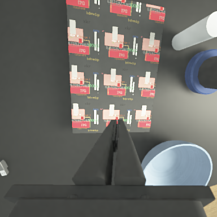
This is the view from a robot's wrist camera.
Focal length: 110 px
[INFO] fingertip-to-bowl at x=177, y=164 distance (inches): 11
[INFO] fingertip-to-cylinder distance (inches): 7
[INFO] fingertip-to-plug distance (inches): 11
